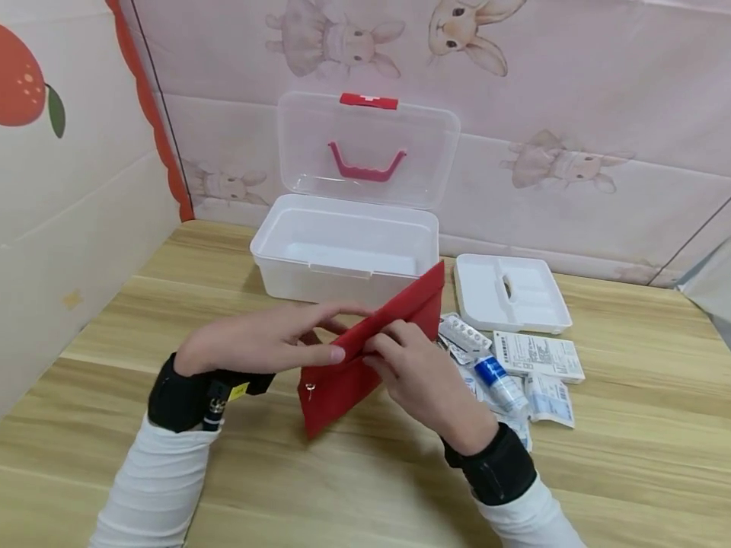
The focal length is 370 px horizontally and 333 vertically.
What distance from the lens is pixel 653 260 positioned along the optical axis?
0.663 meters

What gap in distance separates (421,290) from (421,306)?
1.01 inches

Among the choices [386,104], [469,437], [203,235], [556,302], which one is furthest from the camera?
[203,235]

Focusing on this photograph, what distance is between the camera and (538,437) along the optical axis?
0.468 metres

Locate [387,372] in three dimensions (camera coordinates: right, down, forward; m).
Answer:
(0.022, 0.110, 0.366)

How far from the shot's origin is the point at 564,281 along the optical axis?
0.688m

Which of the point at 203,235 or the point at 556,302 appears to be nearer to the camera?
the point at 556,302

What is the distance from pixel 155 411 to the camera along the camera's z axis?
11.78 inches

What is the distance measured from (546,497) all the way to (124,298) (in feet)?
2.039

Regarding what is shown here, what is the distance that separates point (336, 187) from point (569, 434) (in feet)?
1.777

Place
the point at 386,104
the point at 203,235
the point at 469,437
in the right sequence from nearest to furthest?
1. the point at 469,437
2. the point at 386,104
3. the point at 203,235

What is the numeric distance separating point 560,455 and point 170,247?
70.5 centimetres

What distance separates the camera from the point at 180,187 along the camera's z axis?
689 millimetres

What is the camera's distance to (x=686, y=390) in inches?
20.45

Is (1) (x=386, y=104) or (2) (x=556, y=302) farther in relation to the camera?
(2) (x=556, y=302)

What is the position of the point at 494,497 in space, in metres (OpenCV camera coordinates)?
(0.111, 0.212, 0.311)

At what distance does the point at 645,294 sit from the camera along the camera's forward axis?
26.56 inches

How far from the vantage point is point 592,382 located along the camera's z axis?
52.3cm

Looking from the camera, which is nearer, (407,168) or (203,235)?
(407,168)

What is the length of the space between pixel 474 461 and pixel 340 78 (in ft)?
1.862

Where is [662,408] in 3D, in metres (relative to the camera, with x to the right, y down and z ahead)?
(0.413, 0.207, 0.500)

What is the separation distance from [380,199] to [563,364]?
412mm

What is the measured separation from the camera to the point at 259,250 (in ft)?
1.822
